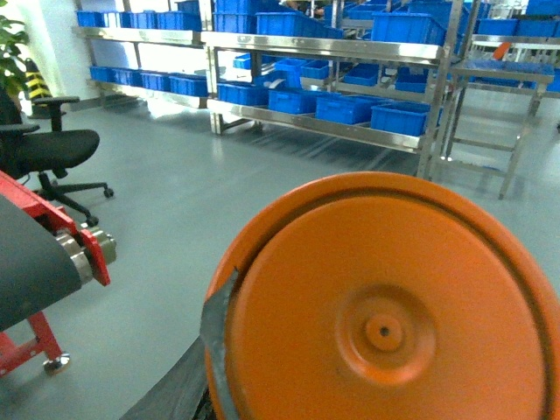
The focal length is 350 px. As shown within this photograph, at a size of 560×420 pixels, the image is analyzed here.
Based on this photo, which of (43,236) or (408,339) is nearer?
(408,339)

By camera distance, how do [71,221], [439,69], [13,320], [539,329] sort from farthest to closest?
[439,69] > [71,221] > [13,320] > [539,329]

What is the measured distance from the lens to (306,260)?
88mm

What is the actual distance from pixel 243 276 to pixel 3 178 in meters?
0.81

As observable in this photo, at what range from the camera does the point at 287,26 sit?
8.036 feet

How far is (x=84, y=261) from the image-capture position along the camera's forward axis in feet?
1.74

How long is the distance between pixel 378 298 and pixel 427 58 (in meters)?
2.35

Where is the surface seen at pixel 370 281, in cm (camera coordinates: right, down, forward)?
(2.1, 1.6, 8.9)

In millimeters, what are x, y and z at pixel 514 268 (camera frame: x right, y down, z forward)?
(47, 10, 73)

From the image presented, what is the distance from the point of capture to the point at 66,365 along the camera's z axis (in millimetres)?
1253

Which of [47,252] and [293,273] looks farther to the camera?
[47,252]

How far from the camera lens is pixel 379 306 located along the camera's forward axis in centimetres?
9.0

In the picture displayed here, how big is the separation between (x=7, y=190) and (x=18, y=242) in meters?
0.20

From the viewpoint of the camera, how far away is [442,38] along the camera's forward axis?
227.5 centimetres

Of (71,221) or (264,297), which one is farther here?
(71,221)

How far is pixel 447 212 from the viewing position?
0.249ft

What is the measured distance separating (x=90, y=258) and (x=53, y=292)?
6.9 centimetres

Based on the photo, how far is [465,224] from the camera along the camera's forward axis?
0.247ft

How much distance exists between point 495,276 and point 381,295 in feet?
0.09

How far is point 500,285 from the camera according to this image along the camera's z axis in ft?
0.25

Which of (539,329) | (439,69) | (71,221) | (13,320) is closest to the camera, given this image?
(539,329)

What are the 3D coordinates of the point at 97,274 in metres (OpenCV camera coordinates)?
(-0.300, 0.089, 0.553)

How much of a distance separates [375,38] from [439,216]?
8.096 feet
